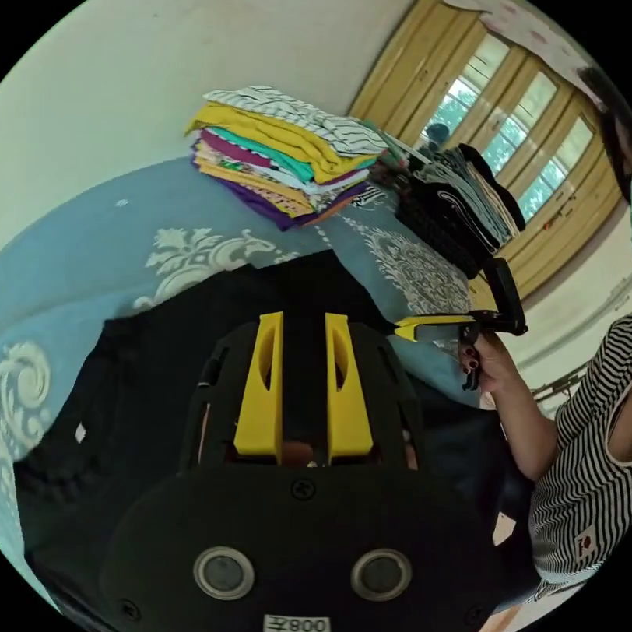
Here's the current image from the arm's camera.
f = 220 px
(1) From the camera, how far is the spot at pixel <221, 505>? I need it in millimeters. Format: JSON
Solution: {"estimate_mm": 39}
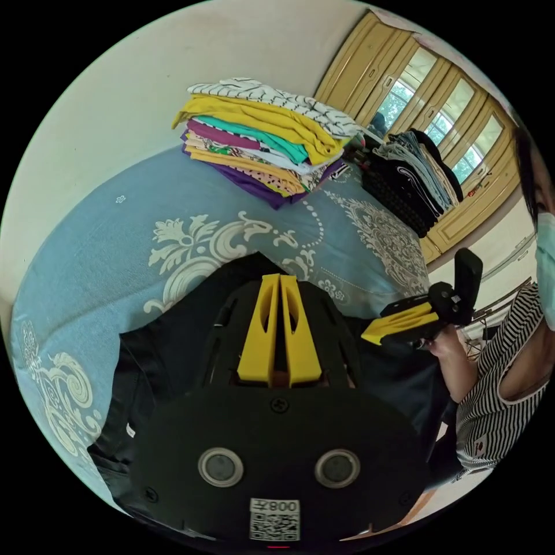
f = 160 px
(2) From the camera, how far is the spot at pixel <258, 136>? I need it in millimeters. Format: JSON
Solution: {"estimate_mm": 276}
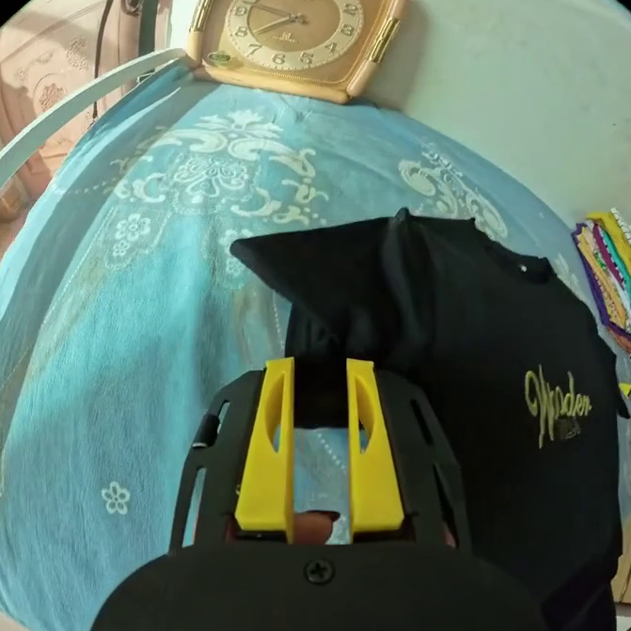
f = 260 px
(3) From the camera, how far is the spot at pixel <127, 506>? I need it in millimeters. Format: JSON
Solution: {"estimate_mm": 150}
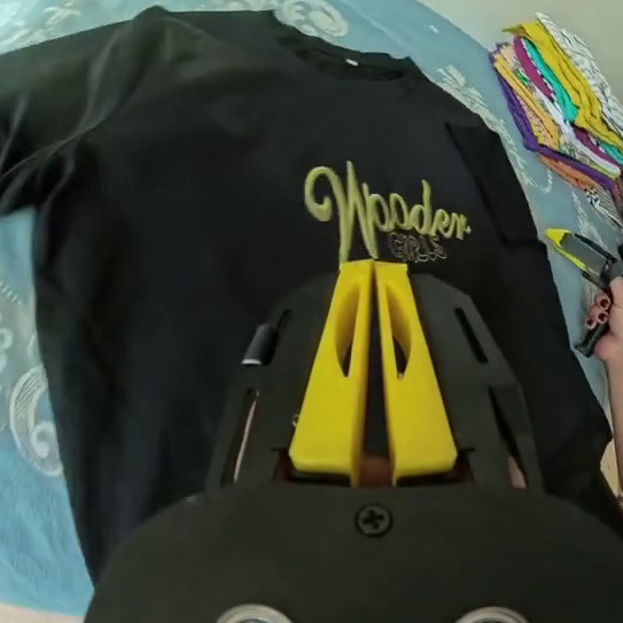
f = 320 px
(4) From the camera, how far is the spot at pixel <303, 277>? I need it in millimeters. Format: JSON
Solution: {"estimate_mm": 301}
